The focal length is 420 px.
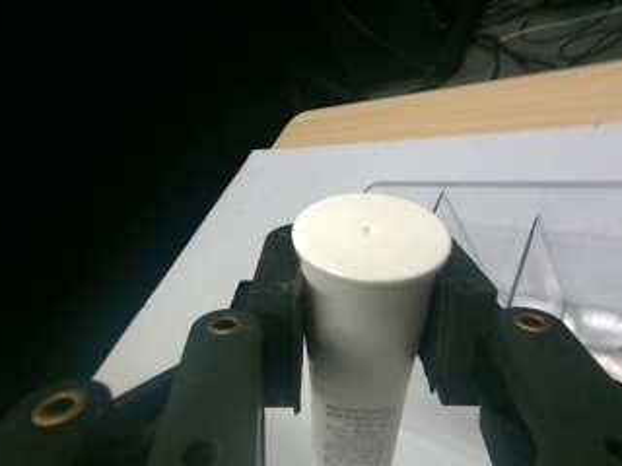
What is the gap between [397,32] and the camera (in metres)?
1.40

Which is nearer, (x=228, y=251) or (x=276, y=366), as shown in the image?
(x=276, y=366)

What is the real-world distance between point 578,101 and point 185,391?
398mm

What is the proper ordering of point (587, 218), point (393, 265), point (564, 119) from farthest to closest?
point (564, 119) → point (587, 218) → point (393, 265)

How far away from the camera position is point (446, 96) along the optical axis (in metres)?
0.45

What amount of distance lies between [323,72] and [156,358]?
123.4cm

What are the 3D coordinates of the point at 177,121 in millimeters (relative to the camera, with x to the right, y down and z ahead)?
(-323, -273, 1032)

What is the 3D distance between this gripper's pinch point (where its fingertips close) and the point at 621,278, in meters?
0.20

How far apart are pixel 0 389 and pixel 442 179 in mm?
797

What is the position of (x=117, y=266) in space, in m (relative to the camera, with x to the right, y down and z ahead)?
(-0.399, 0.070, 0.878)

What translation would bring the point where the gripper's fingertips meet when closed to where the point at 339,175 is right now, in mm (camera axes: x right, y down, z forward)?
(18, -65, 323)

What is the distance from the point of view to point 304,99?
4.644ft

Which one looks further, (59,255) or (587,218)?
(59,255)

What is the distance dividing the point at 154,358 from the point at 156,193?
62.2 centimetres

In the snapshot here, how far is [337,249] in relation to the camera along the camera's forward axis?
80 mm

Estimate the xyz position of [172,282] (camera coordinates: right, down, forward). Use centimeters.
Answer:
(-15.6, 5.6, 47.7)

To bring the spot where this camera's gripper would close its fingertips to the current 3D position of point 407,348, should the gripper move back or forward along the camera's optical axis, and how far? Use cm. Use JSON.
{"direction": "back", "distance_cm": 2.8}

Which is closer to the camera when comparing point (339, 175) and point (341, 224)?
point (341, 224)

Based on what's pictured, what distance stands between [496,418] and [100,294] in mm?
905

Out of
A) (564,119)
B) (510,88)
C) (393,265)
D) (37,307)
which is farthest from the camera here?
(37,307)

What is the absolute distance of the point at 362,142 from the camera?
0.48 metres

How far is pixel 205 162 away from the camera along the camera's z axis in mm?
1075

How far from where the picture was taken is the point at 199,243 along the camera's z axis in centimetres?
50.1

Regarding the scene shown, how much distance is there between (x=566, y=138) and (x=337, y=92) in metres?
1.20

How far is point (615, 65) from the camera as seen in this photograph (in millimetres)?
350

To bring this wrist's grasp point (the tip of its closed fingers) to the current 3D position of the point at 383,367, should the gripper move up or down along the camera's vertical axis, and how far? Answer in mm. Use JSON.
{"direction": "down", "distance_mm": 21}

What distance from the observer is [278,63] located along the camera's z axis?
1.32 meters
